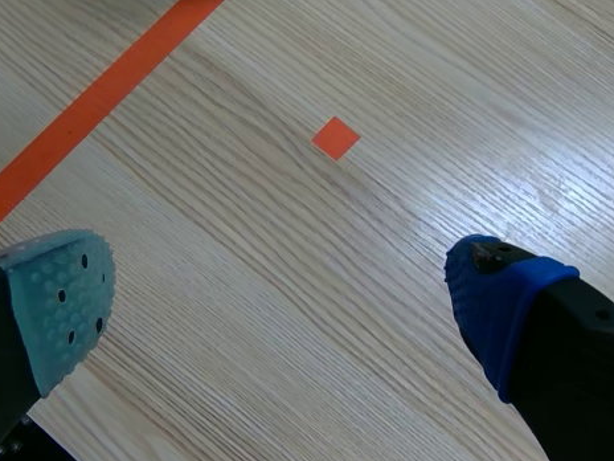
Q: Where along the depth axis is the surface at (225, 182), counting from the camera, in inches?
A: Roughly 11 in from the viewpoint.
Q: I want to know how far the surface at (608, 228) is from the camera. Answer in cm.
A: The depth is 28 cm.
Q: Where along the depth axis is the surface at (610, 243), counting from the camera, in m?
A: The surface at (610, 243) sits about 0.28 m away.
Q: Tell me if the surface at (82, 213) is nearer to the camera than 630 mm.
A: Yes
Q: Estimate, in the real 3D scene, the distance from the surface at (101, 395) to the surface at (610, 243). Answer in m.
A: roughly 0.28 m
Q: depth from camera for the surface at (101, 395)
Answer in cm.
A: Maybe 26 cm.
